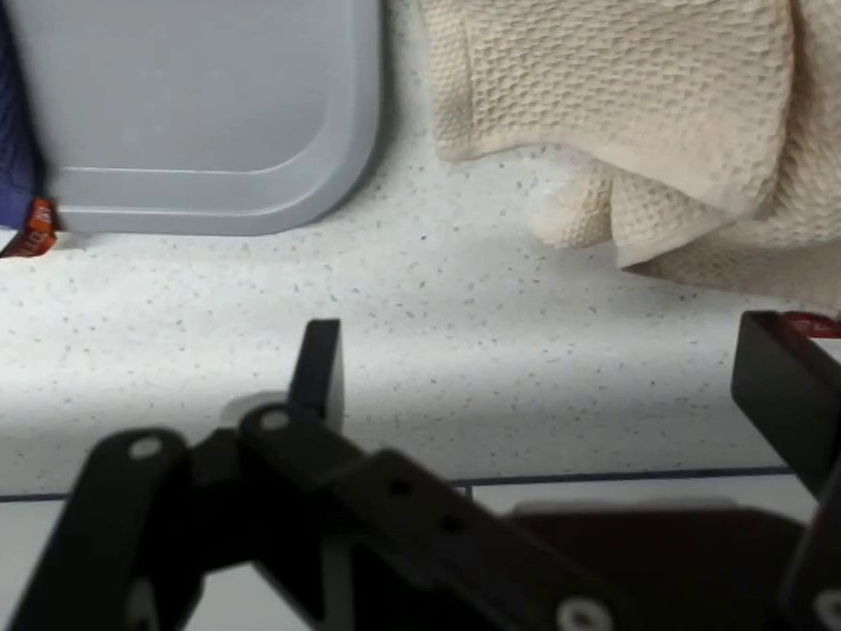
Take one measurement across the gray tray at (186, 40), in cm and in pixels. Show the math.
True size ~ 13.1 cm
Opposite edges: (25, 72), (379, 72)
Size in the image = 379 - 25 = 354 px
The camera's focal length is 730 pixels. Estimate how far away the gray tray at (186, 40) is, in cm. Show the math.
Distance = focal length * true size / size in the image = 730 * 13.1 / 354 = 27.0 cm
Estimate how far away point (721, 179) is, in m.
0.218
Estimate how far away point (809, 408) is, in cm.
12.9
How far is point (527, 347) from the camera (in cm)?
33.5
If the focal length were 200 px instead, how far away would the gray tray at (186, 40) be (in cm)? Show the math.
Distance = focal length * true size / size in the image = 200 * 13.1 / 354 = 7.4 cm
